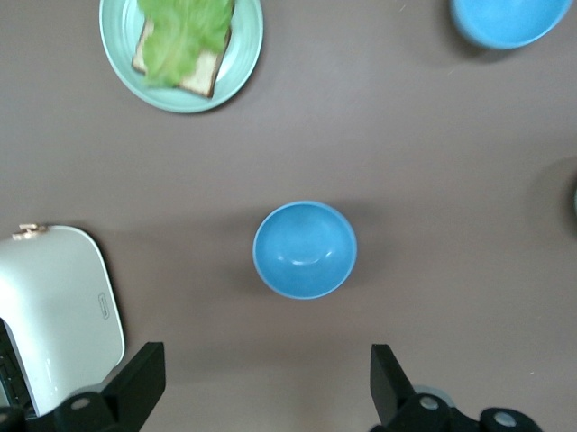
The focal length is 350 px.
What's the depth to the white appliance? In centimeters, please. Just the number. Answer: 42.8
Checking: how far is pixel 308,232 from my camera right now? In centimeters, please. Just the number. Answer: 49.0
